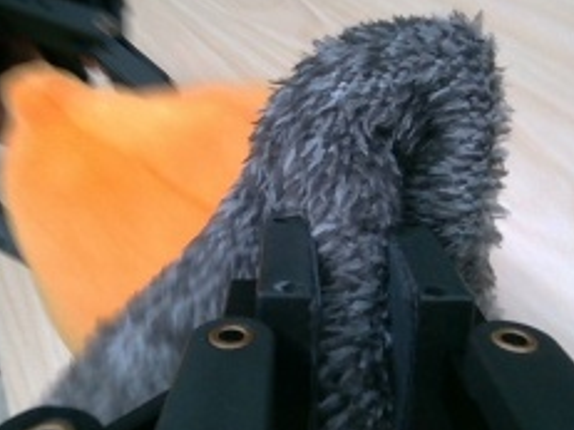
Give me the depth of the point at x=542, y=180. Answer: Roughly 239 millimeters.
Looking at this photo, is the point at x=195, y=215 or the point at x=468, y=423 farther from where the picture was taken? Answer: The point at x=195, y=215.
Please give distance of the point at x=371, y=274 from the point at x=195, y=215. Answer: Roughly 58 millimeters.
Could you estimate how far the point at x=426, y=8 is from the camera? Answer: Roughly 342 millimeters.
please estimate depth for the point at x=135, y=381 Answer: Roughly 90 millimeters.
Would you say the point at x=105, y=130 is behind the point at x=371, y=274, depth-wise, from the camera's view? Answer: Yes.
